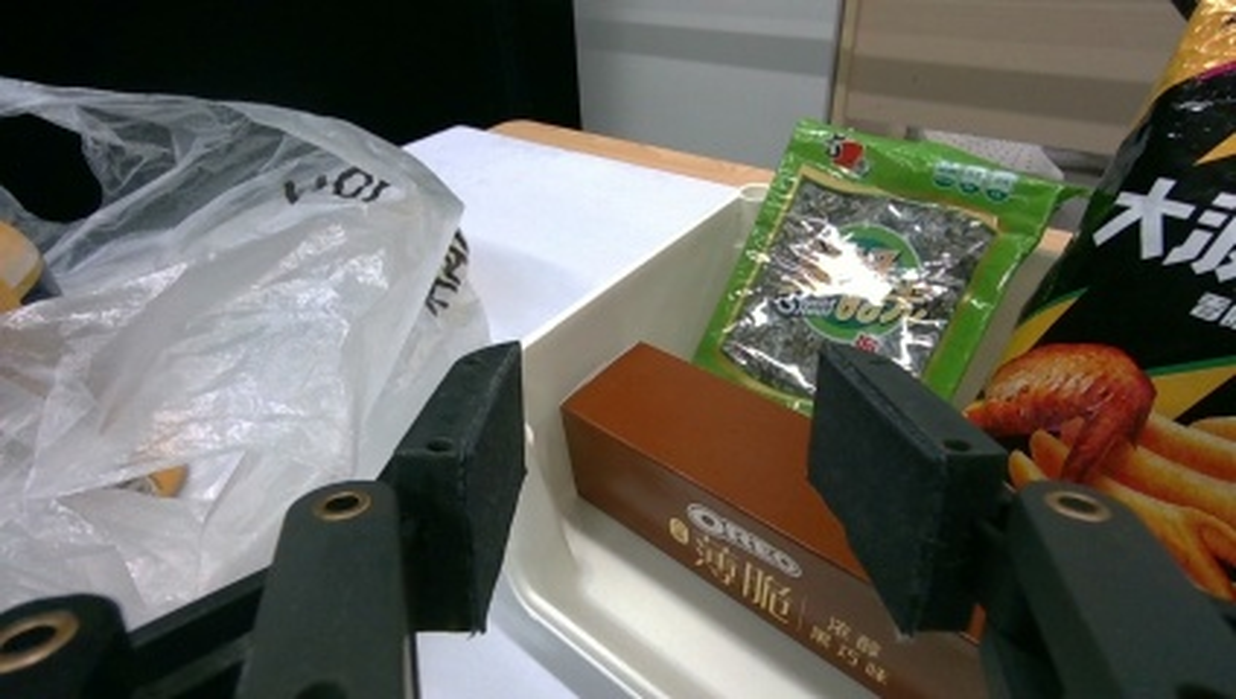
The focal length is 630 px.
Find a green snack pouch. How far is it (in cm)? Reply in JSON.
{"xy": [899, 225], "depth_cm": 25.0}
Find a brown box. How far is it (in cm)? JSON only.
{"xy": [689, 447], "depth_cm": 20.9}
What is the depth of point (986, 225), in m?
0.233
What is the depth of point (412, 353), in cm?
22.9
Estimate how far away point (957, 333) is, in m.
0.234
